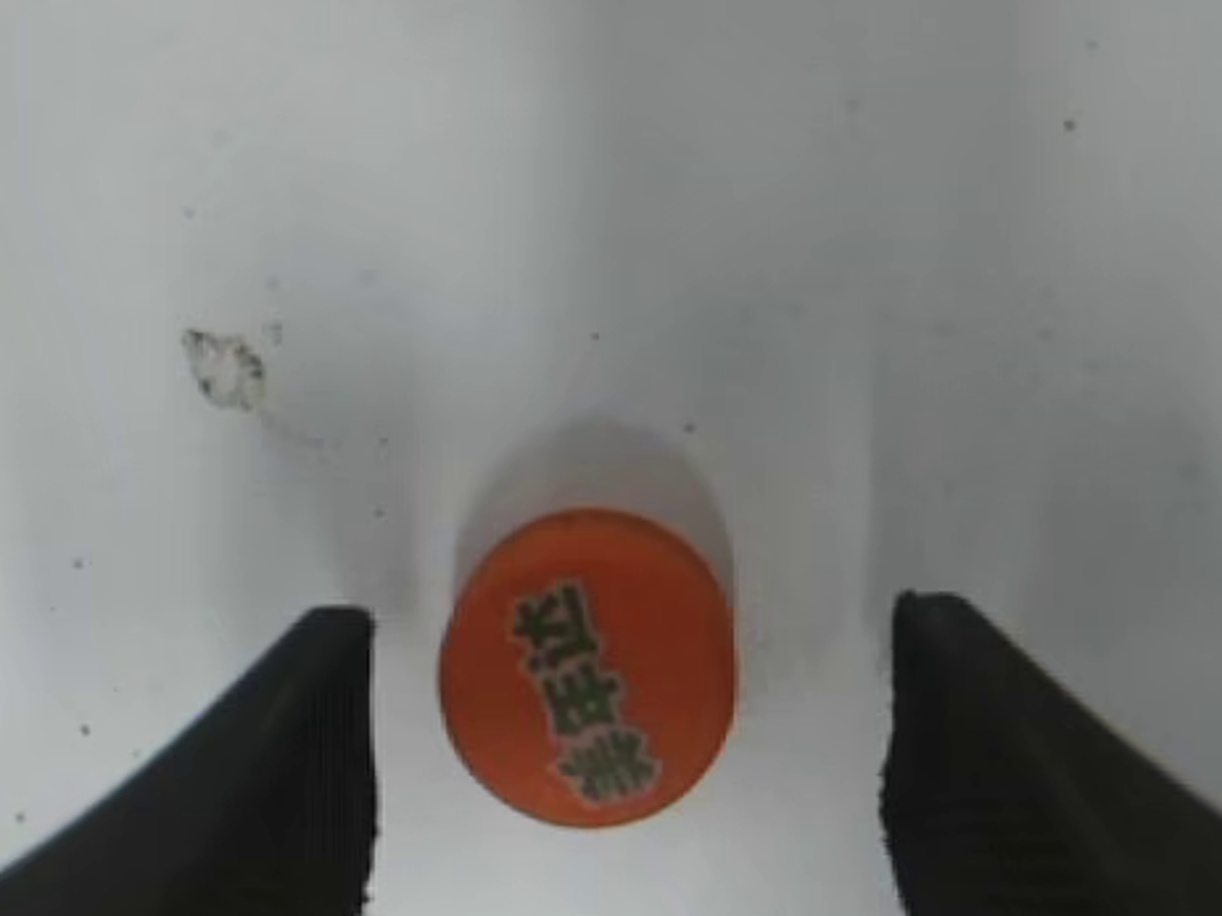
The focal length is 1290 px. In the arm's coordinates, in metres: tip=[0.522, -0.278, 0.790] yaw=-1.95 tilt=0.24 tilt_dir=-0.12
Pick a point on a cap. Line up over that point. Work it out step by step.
Cap: pixel (584, 669)
Going straight down, the gripper lands at: (635, 703)
Gap right in the image ≈ -0.004 m
Gap up in the image ≈ 0.005 m
Image right, in the arm's axes = (cos(yaw), sin(yaw)) = (cos(-1.95), sin(-1.95)) = (-0.370, -0.929)
Image up, in the arm's axes = (-sin(yaw), cos(yaw)) = (0.929, -0.370)
Move = gap right * image right + gap up * image up = -0.004 * (-0.370, -0.929) + 0.005 * (0.929, -0.370) = (0.006, 0.002) m
Target = tip + move = (0.522, -0.278) + (0.006, 0.002) = (0.528, -0.276) m
Distance to move = sqrt(0.006^2 + 0.002^2) = 0.006 m
Lined up already (within 0.02 m)? 0.006 < 0.02, so yes
